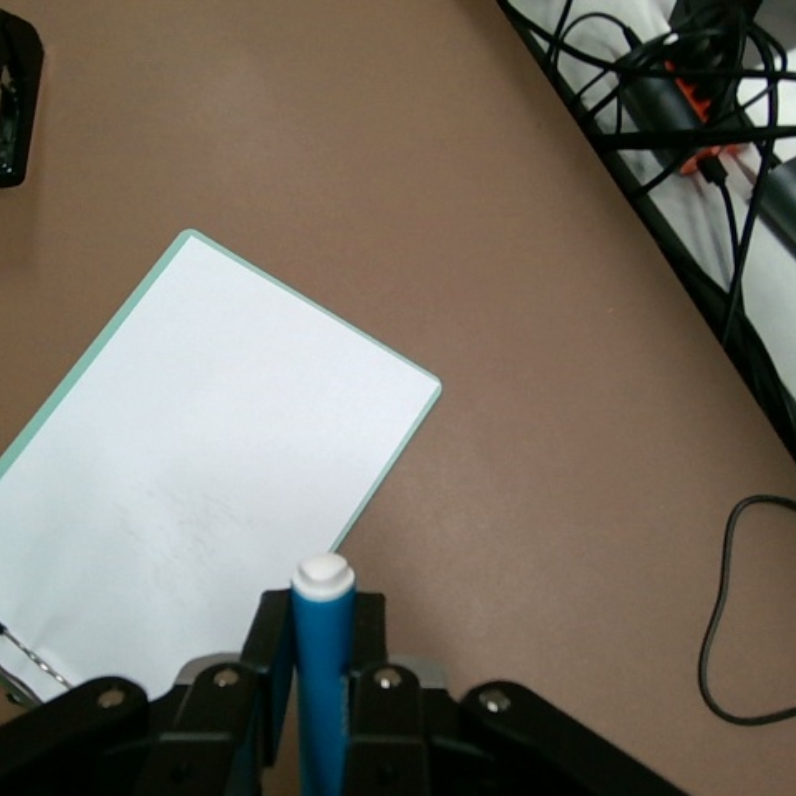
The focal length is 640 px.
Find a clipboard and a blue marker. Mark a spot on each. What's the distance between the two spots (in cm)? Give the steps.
Clipboard: at (219, 438), depth ≈ 42.1 cm
Blue marker: at (322, 581), depth ≈ 14.9 cm
Gap in the image plane ≈ 8.9 cm
Depth gap = 42.1 - 14.9 = 27.2 cm
Distance = √(gap in the image plane² + depth gap²) = √(8.9² + 27.2²) = 28.6 cm
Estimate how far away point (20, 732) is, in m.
0.102
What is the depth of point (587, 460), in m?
0.403
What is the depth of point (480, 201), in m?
0.458
